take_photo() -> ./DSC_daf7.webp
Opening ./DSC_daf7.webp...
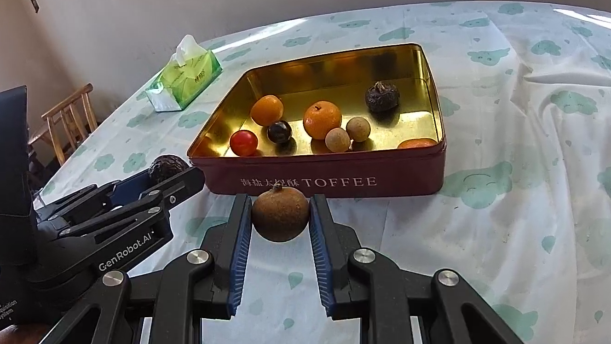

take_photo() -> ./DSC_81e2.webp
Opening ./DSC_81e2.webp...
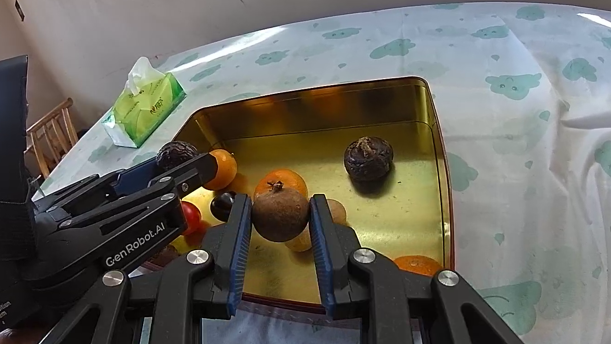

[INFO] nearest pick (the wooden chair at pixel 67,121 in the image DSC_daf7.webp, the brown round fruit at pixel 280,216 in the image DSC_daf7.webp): brown round fruit
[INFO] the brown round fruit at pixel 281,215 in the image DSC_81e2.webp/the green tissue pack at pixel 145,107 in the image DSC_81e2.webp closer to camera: brown round fruit
